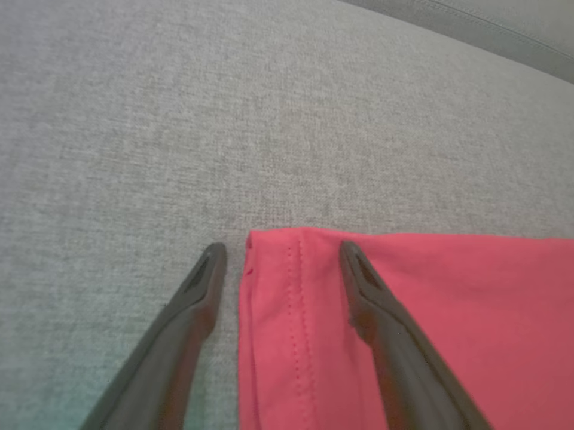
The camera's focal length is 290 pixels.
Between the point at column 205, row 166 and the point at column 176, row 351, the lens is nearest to the point at column 176, row 351.
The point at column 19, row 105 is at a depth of 0.100 m.
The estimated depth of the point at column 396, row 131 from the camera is 0.148 m.
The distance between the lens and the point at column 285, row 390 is 0.083 m.
